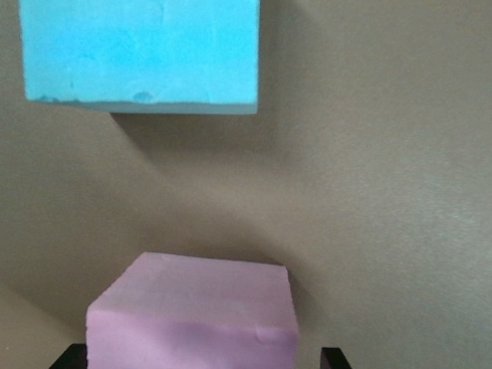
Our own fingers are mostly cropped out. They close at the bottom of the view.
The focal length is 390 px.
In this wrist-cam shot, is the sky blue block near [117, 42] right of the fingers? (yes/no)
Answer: no
